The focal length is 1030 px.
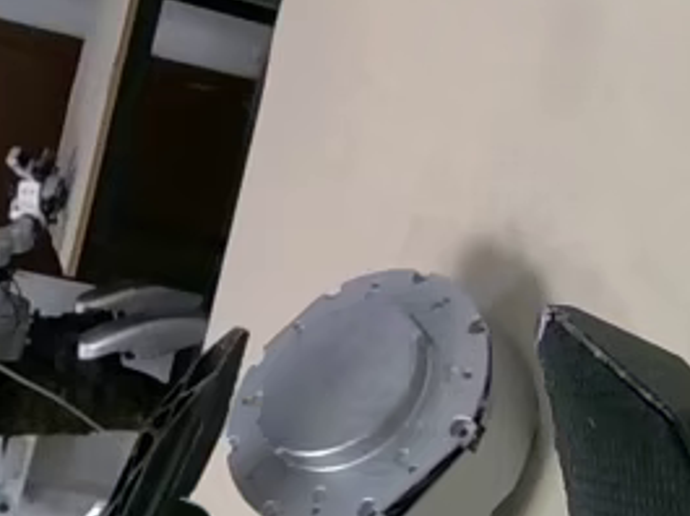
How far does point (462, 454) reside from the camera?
285 mm

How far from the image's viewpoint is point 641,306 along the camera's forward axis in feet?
0.89

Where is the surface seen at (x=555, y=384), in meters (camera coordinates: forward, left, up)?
(0.109, -0.020, -0.012)

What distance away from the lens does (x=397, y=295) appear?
327 mm

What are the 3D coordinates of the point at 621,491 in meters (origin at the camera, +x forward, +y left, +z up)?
(0.094, -0.023, -0.020)

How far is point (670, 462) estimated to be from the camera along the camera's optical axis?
85mm

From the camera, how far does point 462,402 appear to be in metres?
0.29

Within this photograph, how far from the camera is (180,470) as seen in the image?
28.7cm

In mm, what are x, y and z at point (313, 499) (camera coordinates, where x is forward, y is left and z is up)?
(304, 10, -69)

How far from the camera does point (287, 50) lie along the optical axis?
66.6 centimetres

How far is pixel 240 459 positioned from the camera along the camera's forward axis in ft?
1.08

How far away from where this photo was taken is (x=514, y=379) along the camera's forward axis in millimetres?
298
